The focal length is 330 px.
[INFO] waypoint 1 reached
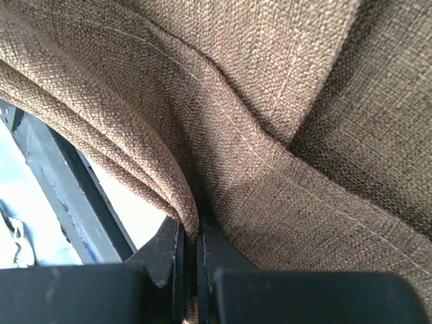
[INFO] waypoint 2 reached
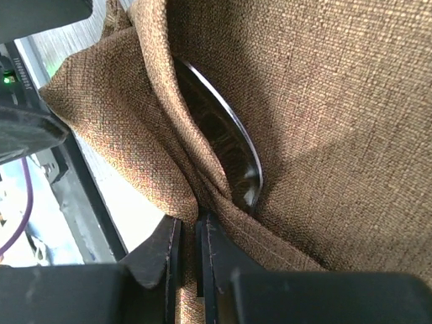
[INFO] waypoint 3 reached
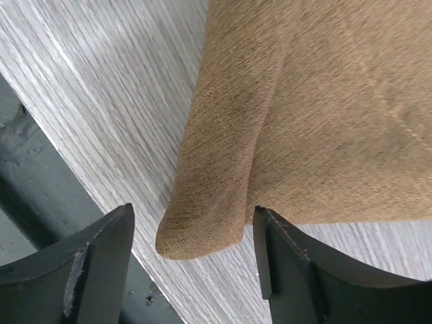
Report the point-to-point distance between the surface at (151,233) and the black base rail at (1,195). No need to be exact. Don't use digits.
Eight centimetres.
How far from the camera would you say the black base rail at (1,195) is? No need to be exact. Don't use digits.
Seventeen centimetres.
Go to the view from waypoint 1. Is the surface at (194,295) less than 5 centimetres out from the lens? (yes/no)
No.
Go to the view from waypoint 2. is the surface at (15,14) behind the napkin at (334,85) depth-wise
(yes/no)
Yes.
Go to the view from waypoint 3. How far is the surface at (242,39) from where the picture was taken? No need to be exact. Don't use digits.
Thirteen centimetres.
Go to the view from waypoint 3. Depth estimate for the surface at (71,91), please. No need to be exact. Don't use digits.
Fifteen centimetres.
